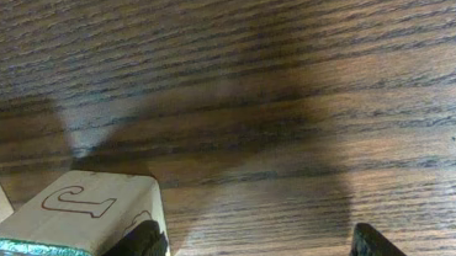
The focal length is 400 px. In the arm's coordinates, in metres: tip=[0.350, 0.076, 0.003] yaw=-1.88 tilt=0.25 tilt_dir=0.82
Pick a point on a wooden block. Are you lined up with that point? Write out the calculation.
Wooden block: at (91, 207)
Going straight down, the gripper lands at: (264, 211)
Error right in the image ≈ -0.041 m
Error up in the image ≈ 0.006 m
Image right, in the arm's axes = (cos(yaw), sin(yaw)) = (cos(-1.88), sin(-1.88)) = (-0.304, -0.953)
Image up, in the arm's axes = (-sin(yaw), cos(yaw)) = (0.953, -0.304)
Move = error right × image right + error up × image up = -0.041 × (-0.304, -0.953) + 0.006 × (0.953, -0.304) = (0.018, 0.037) m
Target = tip + move = (0.350, 0.076) + (0.018, 0.037) = (0.368, 0.113) m
Length of the move = √(0.018² + 0.037²) = 0.041 m
Lined up (within 0.02 m)? 0.041 ≥ 0.02, so no
